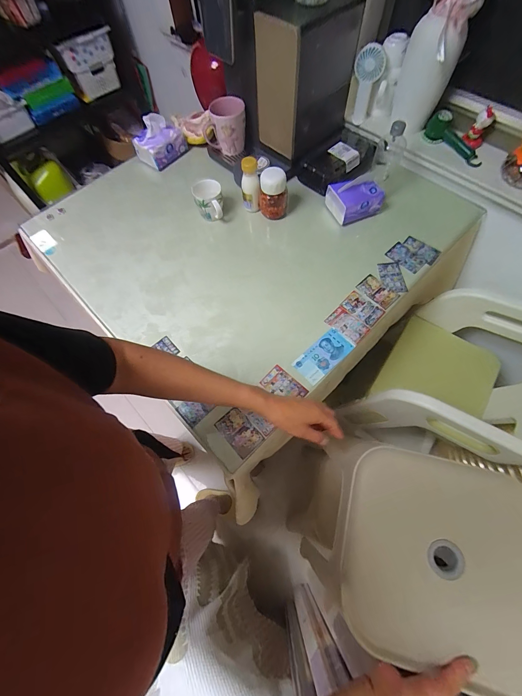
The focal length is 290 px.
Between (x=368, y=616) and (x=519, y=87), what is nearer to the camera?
(x=368, y=616)

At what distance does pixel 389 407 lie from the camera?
0.832 meters

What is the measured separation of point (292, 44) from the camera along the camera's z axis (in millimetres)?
658

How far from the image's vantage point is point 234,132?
859 millimetres

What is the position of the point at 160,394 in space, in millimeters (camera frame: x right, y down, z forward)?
(-148, 68, 428)

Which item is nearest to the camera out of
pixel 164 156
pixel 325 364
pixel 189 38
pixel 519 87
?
pixel 325 364

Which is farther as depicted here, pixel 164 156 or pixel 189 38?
pixel 189 38

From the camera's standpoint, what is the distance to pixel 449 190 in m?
0.825

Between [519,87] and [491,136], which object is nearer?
[491,136]

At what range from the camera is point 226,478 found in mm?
587

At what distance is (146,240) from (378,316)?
0.669 meters

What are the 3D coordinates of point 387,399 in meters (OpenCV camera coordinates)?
(0.353, 0.143, 0.805)

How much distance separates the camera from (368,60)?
769 millimetres

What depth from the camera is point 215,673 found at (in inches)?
25.24

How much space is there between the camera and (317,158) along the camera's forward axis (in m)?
0.888

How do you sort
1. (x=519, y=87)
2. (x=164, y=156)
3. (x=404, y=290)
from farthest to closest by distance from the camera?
(x=519, y=87)
(x=164, y=156)
(x=404, y=290)

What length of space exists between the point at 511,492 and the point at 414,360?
685mm

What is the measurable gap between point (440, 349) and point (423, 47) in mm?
834

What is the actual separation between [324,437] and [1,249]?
7.554ft

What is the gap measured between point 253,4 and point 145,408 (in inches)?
52.34

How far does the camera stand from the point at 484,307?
85.5cm

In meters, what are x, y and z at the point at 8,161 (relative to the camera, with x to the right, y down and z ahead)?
(-1.231, -0.907, 1.408)

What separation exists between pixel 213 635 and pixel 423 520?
642mm
